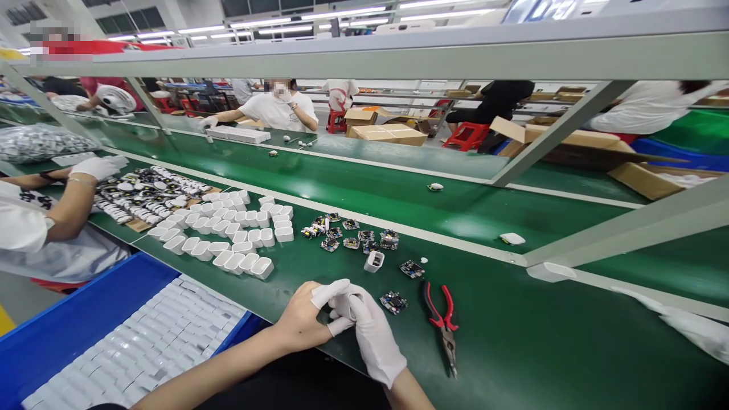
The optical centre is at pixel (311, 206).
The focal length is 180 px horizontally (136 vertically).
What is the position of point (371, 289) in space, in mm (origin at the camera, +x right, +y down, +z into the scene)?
(120, 219, 359)

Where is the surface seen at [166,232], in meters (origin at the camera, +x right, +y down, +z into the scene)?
(-0.354, 0.085, 0.441)

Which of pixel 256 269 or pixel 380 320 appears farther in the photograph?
pixel 256 269

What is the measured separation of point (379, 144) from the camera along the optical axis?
1042 millimetres

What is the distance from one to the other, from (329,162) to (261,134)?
0.50 metres

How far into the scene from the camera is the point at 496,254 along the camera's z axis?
0.43 metres

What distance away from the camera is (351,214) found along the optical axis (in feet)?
1.77

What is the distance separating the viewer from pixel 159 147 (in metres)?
1.94

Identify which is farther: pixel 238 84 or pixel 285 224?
pixel 238 84

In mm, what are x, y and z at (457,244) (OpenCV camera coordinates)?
(368, 128, 455)

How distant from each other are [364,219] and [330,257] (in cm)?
18.0

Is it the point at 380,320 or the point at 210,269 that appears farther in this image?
the point at 210,269

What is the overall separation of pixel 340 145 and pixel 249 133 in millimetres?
552

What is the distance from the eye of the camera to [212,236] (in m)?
0.49

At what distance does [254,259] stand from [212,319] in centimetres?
55.1

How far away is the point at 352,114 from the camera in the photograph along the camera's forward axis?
2.54 m

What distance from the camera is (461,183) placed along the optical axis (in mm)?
717

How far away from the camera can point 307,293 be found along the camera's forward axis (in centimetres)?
26.4

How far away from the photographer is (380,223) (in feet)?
1.64

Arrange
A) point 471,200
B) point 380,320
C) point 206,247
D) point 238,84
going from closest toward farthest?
point 380,320, point 206,247, point 471,200, point 238,84

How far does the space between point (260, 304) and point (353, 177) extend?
0.67m

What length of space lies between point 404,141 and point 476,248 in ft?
4.10

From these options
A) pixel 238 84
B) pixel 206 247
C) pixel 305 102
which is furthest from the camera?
pixel 238 84
